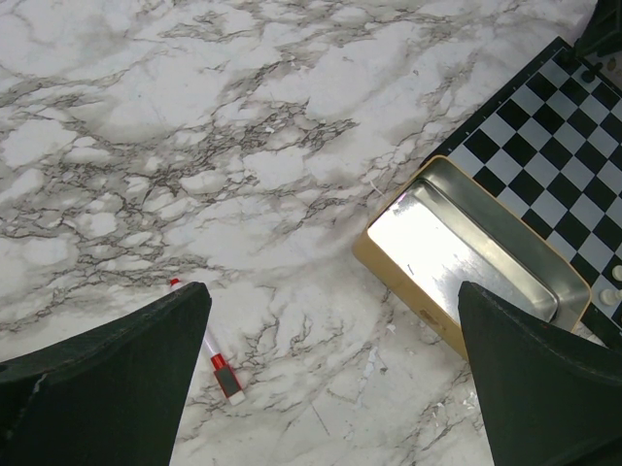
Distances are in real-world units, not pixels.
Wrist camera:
The segment joining the spot at <442, 274> and the spot at <63, 181> has a length of fourteen inches.
Between the spot at <479, 181> and the spot at <321, 442>, the one closer to the camera is the spot at <321, 442>.
In this image, the depth of the spot at <202, 41> is roughly eighteen inches.
